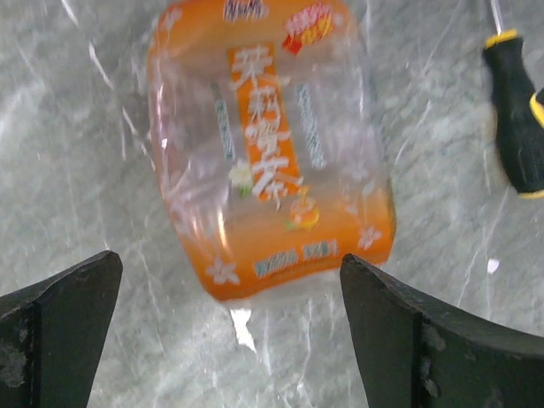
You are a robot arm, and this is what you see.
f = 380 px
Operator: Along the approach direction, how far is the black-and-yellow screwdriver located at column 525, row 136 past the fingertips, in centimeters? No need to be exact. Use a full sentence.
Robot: To be level with the black-and-yellow screwdriver located at column 525, row 136, the gripper must still advance 10 cm.
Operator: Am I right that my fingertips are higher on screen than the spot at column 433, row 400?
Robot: Yes.
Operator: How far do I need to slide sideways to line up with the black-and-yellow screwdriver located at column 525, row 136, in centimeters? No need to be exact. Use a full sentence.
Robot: The off-center distance of the black-and-yellow screwdriver located at column 525, row 136 from the gripper centerline is 17 cm to the right.
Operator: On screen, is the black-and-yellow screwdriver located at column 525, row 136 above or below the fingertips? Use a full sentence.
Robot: The black-and-yellow screwdriver located at column 525, row 136 appears above the fingertips in the camera image.
